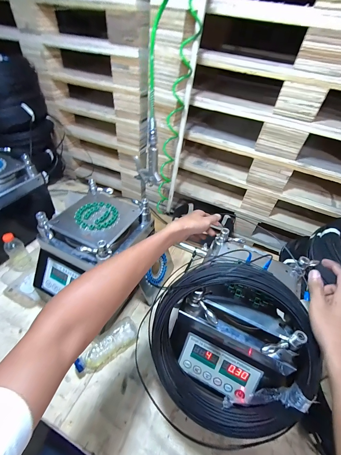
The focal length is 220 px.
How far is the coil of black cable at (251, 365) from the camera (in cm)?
39.9
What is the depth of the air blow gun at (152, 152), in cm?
57.0
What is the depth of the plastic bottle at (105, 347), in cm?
56.8
